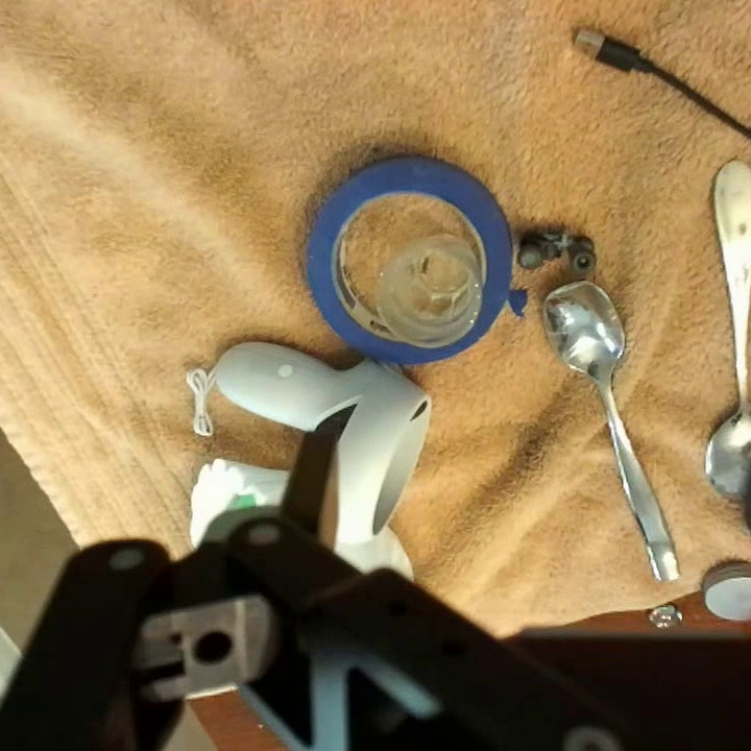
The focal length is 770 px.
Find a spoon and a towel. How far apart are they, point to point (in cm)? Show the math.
Spoon: at (731, 444), depth ≈ 43.5 cm
Towel: at (87, 152), depth ≈ 42.2 cm
Gap across the image ≈ 39.5 cm
Depth gap = 43.5 - 42.2 = 1.3 cm
Distance = √(gap across the image² + depth gap²) = √(39.5² + 1.3²) = 39.5 cm
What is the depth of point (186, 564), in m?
0.12
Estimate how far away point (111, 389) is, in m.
0.48
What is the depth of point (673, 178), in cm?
37.8
